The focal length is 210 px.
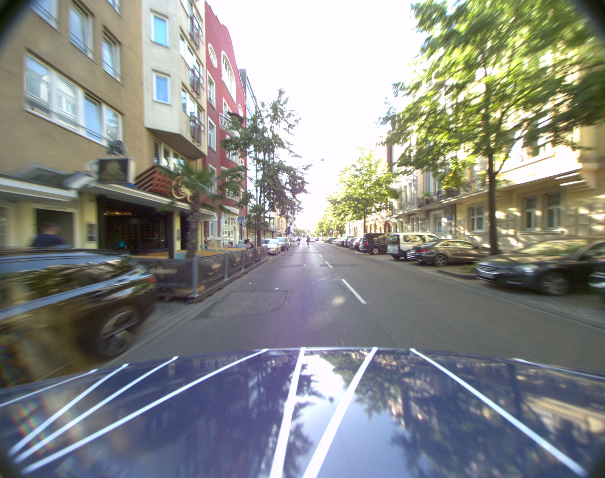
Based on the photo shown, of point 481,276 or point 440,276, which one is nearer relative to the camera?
point 481,276

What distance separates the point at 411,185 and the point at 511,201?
1174 centimetres

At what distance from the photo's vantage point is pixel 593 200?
9.10m

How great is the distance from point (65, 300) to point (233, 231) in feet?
64.5

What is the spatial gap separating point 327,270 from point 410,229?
61.2 ft

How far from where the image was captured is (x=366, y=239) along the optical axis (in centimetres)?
1884

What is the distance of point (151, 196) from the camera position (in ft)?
28.2

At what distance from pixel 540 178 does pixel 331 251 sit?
16.2 m

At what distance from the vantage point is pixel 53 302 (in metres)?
2.58

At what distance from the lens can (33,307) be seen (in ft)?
8.10

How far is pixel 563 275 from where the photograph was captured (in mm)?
5351

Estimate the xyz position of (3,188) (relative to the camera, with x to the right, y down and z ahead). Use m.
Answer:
(-6.17, -1.08, 4.37)

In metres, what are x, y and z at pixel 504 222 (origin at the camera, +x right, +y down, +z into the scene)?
(12.45, -1.15, 13.19)

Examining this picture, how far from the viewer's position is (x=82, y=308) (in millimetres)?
2517

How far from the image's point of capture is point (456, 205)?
1729 centimetres

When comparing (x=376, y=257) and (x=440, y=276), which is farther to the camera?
(x=376, y=257)

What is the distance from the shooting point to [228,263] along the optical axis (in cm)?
724

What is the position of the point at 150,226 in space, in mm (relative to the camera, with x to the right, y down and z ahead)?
(-10508, -1012, 14583)

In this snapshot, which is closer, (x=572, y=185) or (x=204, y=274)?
(x=204, y=274)

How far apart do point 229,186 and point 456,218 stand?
18.5 meters

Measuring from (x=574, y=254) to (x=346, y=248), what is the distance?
2407 centimetres

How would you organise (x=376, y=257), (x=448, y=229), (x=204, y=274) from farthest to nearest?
(x=448, y=229) → (x=376, y=257) → (x=204, y=274)

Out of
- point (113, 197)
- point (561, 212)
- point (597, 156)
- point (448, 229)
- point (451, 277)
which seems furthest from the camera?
point (448, 229)
